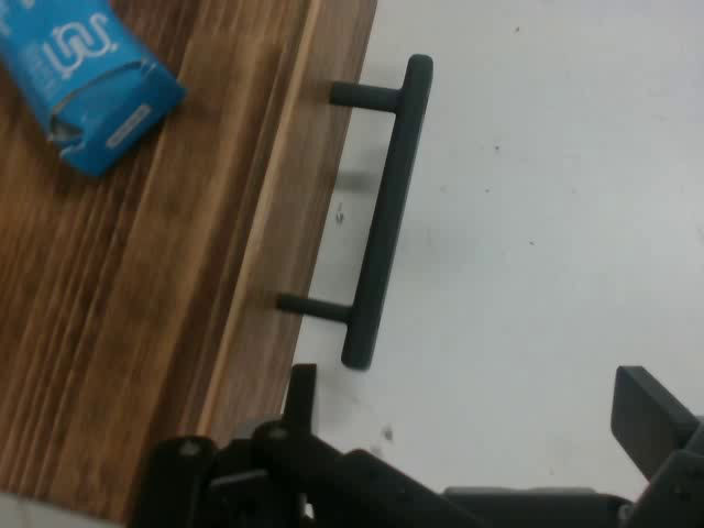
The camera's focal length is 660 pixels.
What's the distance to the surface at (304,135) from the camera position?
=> 34.0 cm or so.
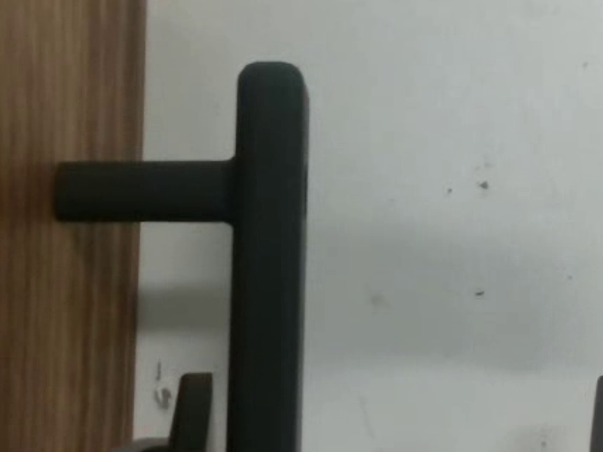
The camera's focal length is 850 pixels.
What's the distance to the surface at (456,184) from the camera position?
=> 24.7 cm or so.
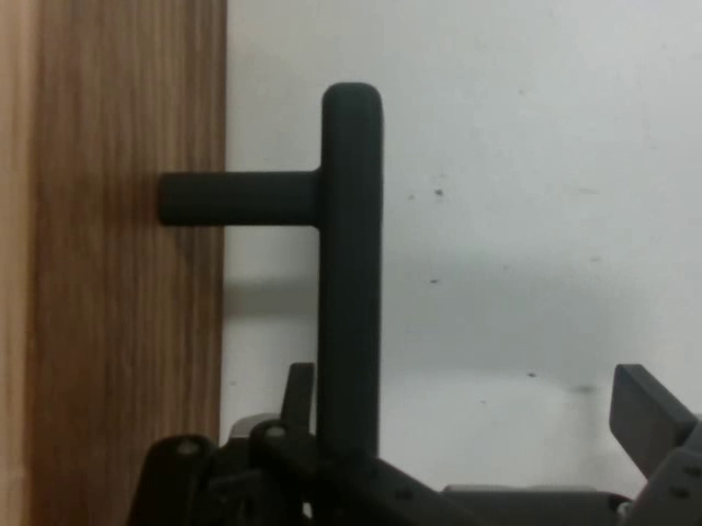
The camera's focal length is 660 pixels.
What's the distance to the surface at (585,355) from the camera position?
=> 21.8 cm or so.
